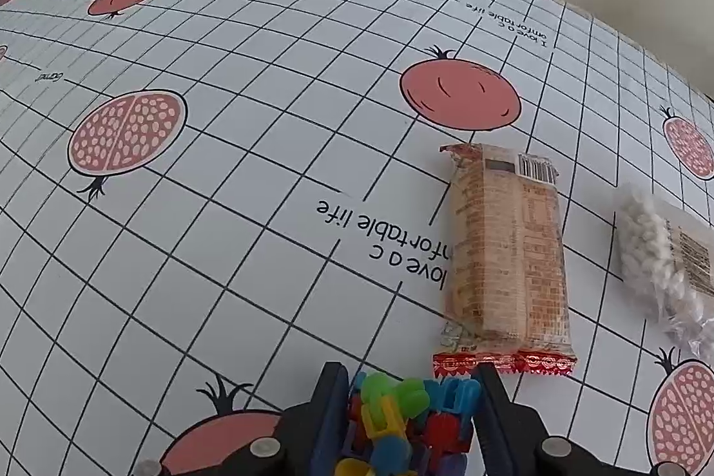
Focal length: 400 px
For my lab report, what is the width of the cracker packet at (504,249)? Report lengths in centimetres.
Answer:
Close to 4.5 cm.
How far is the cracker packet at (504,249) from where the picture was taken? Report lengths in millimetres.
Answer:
141 mm or so.
